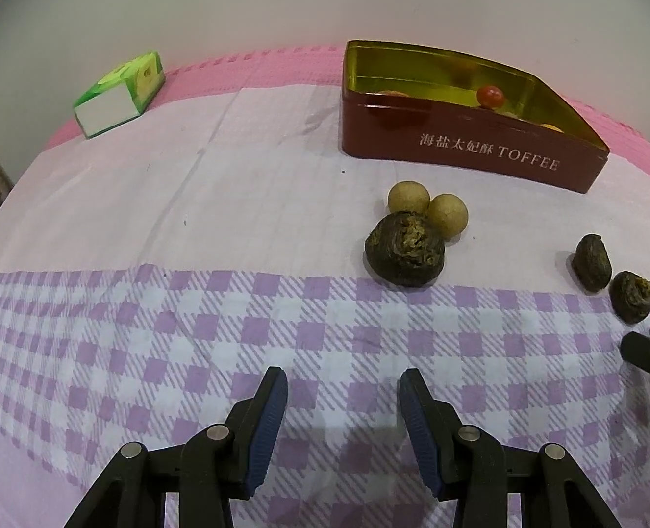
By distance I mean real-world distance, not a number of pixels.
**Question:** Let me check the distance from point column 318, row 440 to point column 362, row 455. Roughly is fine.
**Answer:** 19 mm

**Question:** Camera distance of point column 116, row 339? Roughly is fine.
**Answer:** 134 mm

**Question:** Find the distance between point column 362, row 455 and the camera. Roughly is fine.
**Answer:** 103 mm

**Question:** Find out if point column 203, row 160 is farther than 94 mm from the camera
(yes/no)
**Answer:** yes

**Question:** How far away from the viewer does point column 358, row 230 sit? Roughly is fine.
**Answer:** 169 mm

